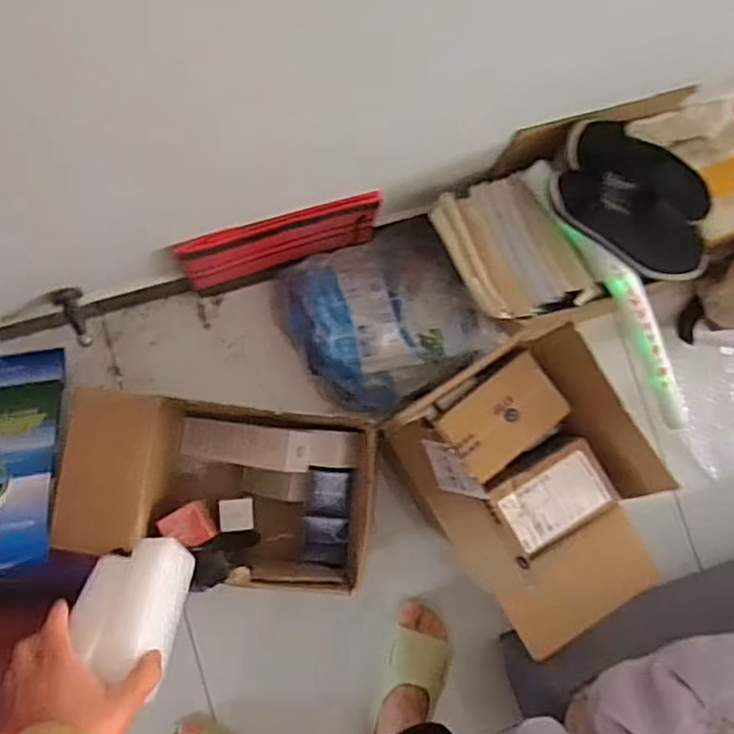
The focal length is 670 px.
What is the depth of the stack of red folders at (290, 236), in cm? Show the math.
Opposite edges: (180, 268), (381, 200)
True size across the view ≈ 30.5 cm
Apparent size = √((381 − 180)² + (268 − 200)²) = 212 px
Depth = focal length × true size / apparent size = 670 × 30.5 / 212 = 96.4 cm
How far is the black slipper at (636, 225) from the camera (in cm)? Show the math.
Opposite edges: (554, 172), (700, 274)
True size across the view ≈ 23.5 cm
Apparent size = √((700 − 554)² + (274 − 172)²) = 178 px
Depth = focal length × true size / apparent size = 670 × 23.5 / 178 = 88.5 cm
